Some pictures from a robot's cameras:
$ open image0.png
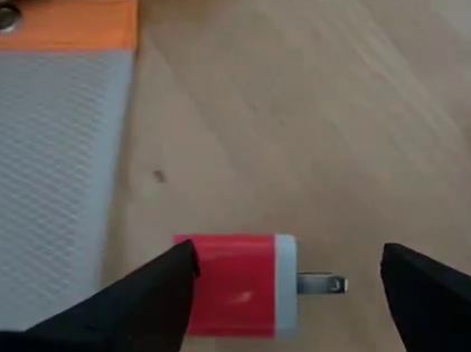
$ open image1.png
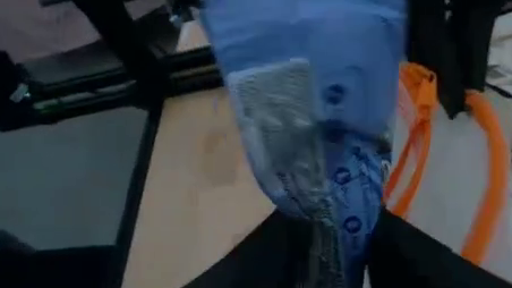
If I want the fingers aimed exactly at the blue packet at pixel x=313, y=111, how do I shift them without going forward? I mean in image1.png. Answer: left by 0.6 centimeters, then up by 3.8 centimeters
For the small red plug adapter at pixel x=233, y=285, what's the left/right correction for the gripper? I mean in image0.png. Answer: left by 1.6 centimeters
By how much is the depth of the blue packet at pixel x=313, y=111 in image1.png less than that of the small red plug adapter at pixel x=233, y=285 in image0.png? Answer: 3.4 centimeters
